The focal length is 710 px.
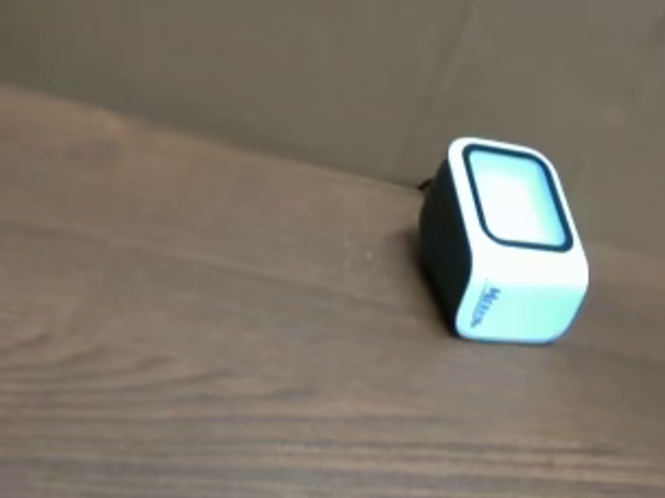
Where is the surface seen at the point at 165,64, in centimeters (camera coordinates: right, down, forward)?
(-13.2, -14.5, 56.1)

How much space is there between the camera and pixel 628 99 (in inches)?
22.65

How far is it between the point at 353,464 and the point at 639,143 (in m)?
0.39

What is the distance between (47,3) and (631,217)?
51.6cm

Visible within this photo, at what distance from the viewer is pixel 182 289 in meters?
0.43

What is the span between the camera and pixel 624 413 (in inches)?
18.14

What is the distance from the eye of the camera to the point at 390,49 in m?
0.55

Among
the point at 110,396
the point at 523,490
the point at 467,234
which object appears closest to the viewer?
the point at 110,396

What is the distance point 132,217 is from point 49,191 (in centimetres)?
5.7

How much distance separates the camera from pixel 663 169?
2.000 feet

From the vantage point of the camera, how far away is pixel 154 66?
56.3cm

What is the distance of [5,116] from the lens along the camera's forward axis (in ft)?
1.69

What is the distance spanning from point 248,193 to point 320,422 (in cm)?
21.5

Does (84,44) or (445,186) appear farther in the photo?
(84,44)

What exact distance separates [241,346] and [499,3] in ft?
1.05

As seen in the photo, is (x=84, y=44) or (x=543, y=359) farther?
(x=84, y=44)

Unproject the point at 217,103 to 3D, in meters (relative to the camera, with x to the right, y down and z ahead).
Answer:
(-0.094, -0.118, 0.580)

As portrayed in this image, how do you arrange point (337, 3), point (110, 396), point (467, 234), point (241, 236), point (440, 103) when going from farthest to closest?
point (440, 103), point (337, 3), point (241, 236), point (467, 234), point (110, 396)

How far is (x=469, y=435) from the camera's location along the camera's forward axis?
0.40m

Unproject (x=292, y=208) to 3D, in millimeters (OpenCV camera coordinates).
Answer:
(-31, -30, 535)

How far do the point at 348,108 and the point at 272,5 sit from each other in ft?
0.33

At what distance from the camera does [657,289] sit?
0.60 metres

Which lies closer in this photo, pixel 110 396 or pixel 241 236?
pixel 110 396
